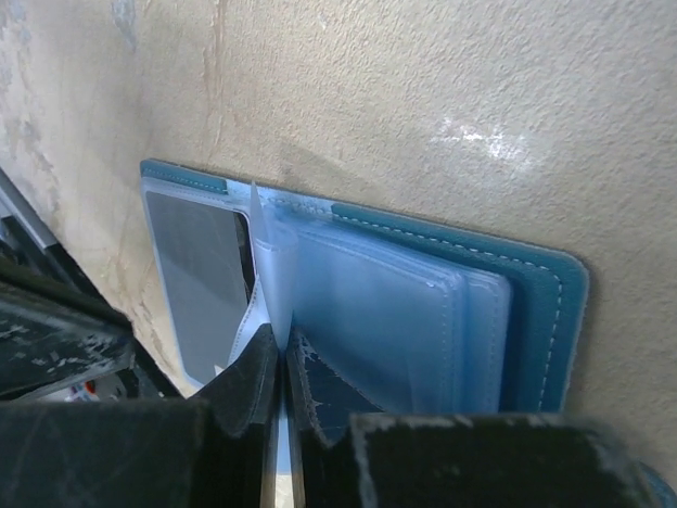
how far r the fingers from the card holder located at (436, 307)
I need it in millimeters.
61
